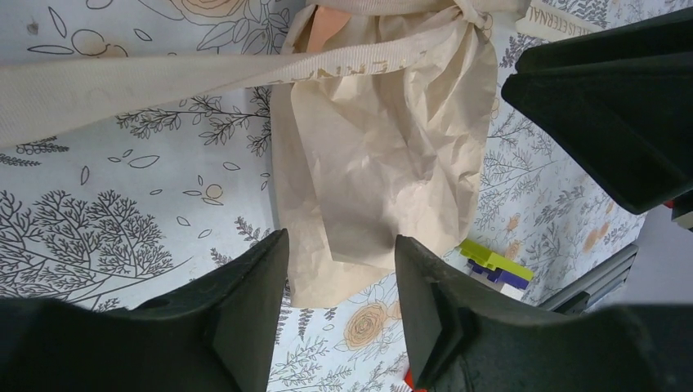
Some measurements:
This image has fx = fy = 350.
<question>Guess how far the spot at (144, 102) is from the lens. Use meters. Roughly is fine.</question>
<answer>0.14</answer>
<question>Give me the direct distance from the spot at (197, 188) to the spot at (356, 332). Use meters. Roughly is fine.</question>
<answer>0.16</answer>
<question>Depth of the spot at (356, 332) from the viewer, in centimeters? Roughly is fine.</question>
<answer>26</answer>
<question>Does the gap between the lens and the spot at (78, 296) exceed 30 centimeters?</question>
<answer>nope</answer>
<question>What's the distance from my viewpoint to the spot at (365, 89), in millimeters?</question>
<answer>143</answer>
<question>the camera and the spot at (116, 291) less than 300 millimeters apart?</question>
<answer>yep</answer>
